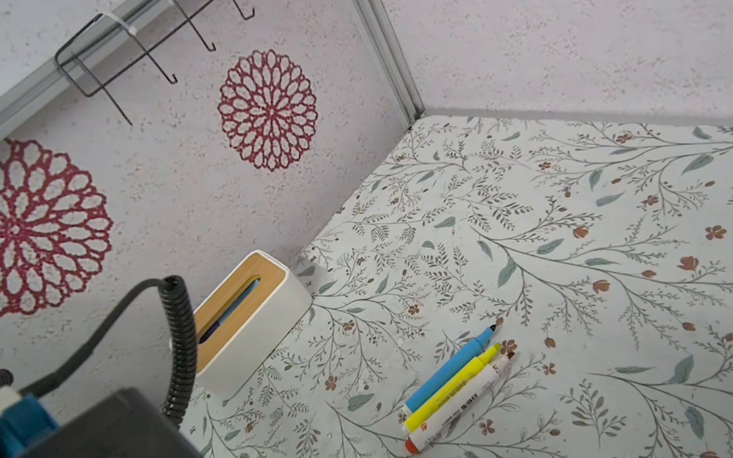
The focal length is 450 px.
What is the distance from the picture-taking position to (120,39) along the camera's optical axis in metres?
0.567

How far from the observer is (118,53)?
575 millimetres

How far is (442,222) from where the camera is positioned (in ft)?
1.977

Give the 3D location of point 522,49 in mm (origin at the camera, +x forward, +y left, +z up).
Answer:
(653, -223, 236)

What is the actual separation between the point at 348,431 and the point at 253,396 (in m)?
0.162

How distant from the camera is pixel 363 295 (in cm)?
58.2

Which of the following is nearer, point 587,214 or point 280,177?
point 587,214

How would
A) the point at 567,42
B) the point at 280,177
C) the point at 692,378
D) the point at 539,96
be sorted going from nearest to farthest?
the point at 692,378
the point at 567,42
the point at 539,96
the point at 280,177

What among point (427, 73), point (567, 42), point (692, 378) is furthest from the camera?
point (427, 73)

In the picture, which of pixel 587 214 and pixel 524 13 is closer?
pixel 587 214

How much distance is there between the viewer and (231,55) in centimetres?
68.0

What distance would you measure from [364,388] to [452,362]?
4.26 inches

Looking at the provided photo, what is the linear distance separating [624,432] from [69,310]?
0.667 m

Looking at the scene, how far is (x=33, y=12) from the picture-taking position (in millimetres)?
538

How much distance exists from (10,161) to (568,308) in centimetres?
64.7

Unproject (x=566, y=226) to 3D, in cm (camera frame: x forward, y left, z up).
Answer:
(49.5, -22.5, 0.1)

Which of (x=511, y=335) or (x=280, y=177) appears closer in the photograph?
(x=511, y=335)

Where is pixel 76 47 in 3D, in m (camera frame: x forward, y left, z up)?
(0.543, 0.335, 0.193)

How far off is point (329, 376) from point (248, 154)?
0.371 metres

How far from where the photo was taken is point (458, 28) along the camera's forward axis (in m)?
0.710

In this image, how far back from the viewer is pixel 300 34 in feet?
2.429

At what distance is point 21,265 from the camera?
56.7 cm

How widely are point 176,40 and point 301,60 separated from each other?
7.59 inches
